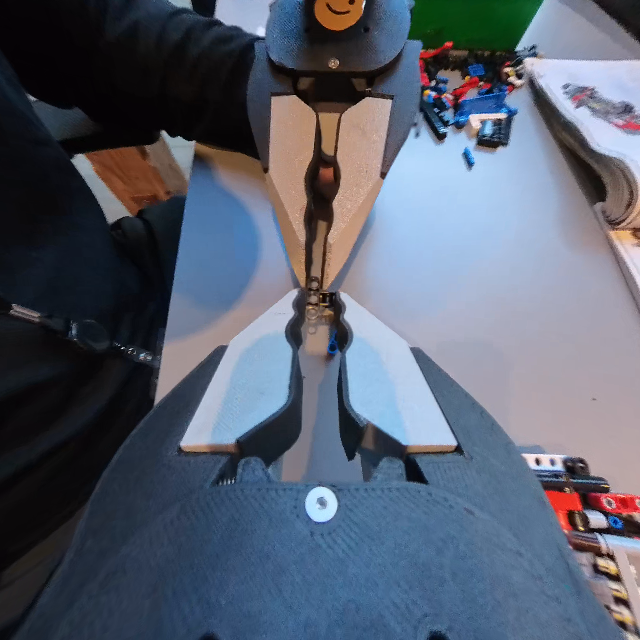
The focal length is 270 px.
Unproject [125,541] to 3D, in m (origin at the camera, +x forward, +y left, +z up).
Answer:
(0.048, 0.035, -0.040)

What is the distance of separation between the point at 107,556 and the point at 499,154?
1.259 ft

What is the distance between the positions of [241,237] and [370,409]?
20.9 cm

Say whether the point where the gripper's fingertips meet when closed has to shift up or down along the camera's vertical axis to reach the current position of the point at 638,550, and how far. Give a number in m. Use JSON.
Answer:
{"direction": "down", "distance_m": 0.114}

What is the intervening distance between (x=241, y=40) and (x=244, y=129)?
0.06 metres

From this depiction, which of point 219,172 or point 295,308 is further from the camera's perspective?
point 219,172

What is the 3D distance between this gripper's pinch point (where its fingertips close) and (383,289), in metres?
0.08

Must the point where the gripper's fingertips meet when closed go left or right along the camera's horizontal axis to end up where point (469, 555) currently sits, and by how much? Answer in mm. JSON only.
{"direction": "right", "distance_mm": 25}

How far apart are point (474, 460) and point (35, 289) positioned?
0.27 m

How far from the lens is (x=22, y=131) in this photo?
0.644 ft

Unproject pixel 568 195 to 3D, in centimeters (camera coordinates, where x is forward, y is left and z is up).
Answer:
(25.4, -23.4, 11.8)

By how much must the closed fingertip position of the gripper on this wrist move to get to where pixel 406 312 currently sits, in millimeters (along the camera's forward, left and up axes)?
(54, -67, -9)

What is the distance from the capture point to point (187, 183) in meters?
1.06

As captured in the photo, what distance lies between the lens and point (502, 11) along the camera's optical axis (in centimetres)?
31.9

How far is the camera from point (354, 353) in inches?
3.63

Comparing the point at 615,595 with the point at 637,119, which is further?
the point at 637,119

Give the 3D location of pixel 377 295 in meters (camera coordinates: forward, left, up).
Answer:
(0.213, -0.045, 0.019)

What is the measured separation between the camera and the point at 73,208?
23.0cm

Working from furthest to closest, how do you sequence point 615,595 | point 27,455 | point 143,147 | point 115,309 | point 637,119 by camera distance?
1. point 143,147
2. point 637,119
3. point 115,309
4. point 27,455
5. point 615,595

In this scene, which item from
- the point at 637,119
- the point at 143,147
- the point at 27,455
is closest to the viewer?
the point at 27,455

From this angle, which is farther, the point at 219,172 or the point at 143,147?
the point at 143,147

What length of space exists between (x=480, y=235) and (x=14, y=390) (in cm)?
36.0

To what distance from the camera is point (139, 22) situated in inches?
8.60

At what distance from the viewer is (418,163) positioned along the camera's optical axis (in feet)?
0.90

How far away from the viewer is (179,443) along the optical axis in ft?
0.21

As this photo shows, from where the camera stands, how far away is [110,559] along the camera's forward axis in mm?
46

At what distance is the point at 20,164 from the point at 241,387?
261 mm
